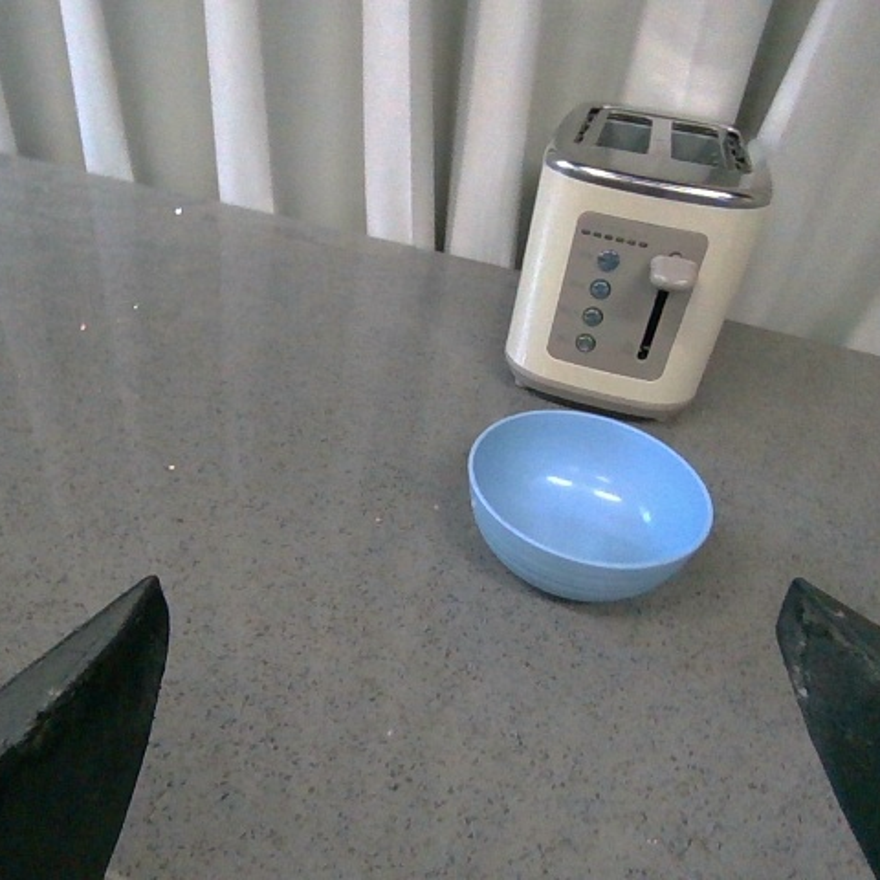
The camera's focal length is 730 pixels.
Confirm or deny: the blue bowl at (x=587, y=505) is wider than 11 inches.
No

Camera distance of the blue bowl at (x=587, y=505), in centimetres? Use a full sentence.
Looking through the camera, the blue bowl at (x=587, y=505) is about 46.5 centimetres away.

